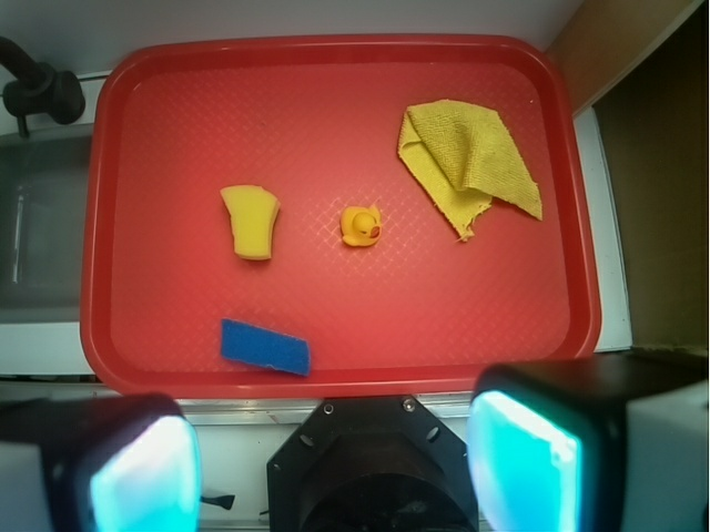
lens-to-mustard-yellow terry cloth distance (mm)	271
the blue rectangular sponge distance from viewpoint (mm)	267
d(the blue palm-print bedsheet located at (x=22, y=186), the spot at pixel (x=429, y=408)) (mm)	not in frame
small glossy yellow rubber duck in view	yes
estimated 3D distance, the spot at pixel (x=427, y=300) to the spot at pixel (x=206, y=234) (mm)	188
